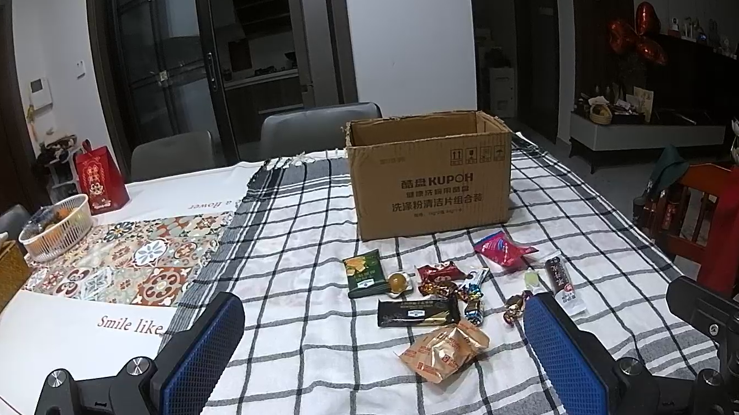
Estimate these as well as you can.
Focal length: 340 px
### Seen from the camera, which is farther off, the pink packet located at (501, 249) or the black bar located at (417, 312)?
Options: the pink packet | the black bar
the pink packet

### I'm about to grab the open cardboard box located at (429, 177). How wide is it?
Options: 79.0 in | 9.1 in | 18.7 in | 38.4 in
9.1 in

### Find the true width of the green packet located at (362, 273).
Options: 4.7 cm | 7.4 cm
4.7 cm

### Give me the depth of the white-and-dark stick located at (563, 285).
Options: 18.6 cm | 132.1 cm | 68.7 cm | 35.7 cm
35.7 cm

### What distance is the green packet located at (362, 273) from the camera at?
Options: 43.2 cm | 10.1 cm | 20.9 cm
43.2 cm

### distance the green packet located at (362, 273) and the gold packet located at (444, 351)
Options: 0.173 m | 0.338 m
0.173 m

